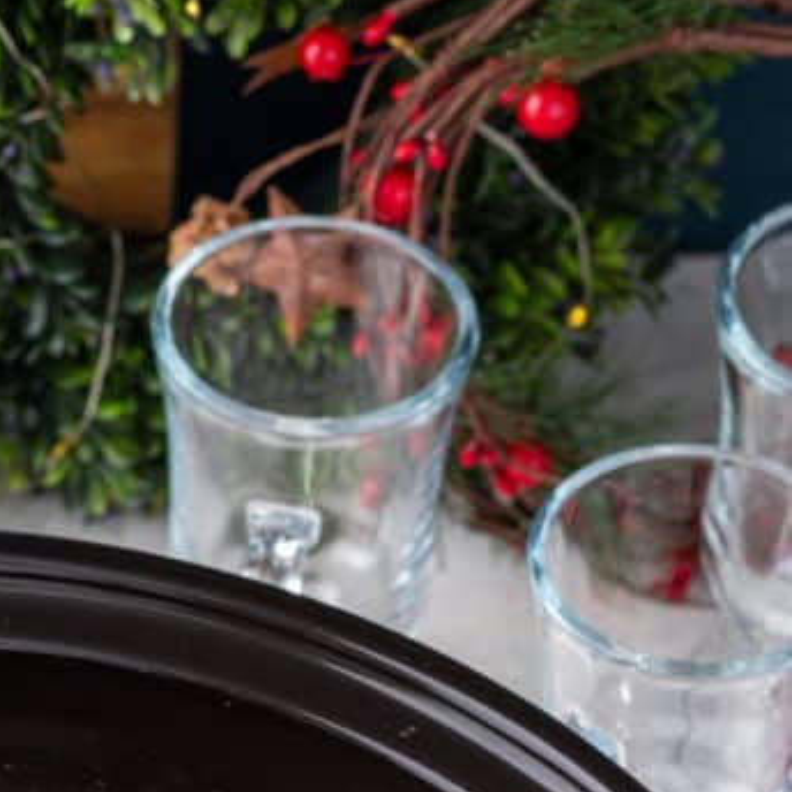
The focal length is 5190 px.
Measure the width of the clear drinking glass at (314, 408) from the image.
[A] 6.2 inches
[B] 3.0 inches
B
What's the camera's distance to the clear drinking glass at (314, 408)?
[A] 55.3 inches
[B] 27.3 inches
A
